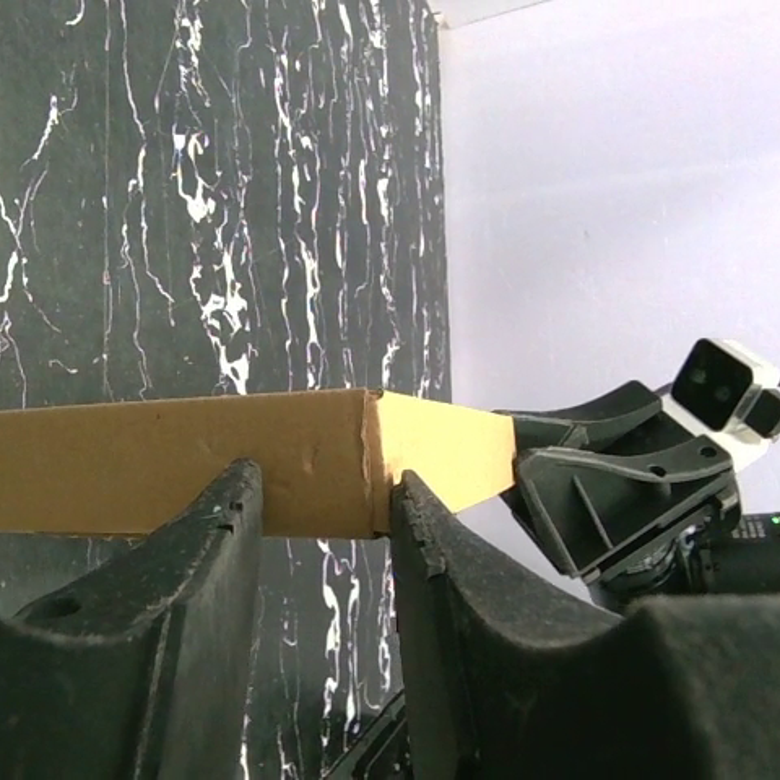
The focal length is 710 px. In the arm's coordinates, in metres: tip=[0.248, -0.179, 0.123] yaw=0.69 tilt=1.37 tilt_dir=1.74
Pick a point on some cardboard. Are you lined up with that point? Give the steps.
Cardboard: pixel (69, 470)
Spot straight below the gripper: (307, 480)
Error right in the picture: about -0.002 m
Error up in the picture: about 0.002 m
Picture right, in the arm's axes = (cos(yaw), sin(yaw)) = (cos(0.69), sin(0.69)) = (0.771, 0.637)
Picture up, in the arm's axes = (-sin(yaw), cos(yaw)) = (-0.637, 0.771)
Move = error right * picture right + error up * picture up = -0.002 * (0.771, 0.637) + 0.002 * (-0.637, 0.771) = (-0.003, 0.000) m
Target = tip + move = (0.248, -0.179) + (-0.003, 0.000) = (0.245, -0.179) m
Length of the move = sqrt((-0.003)^2 + 0.000^2) = 0.003 m
Lined up (within 0.02 m)? 0.003 < 0.02, so yes
